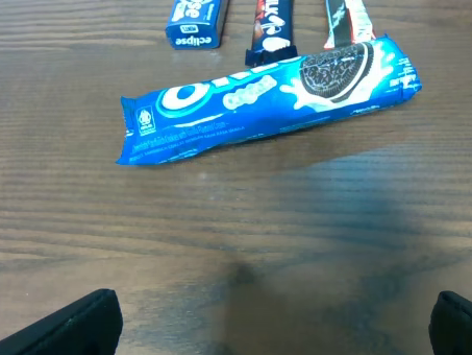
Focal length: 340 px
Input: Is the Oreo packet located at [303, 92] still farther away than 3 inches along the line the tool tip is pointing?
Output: Yes.
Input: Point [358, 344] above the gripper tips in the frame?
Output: No.
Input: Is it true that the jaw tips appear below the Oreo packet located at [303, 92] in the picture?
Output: Yes.
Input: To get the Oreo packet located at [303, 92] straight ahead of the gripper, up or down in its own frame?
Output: Up.
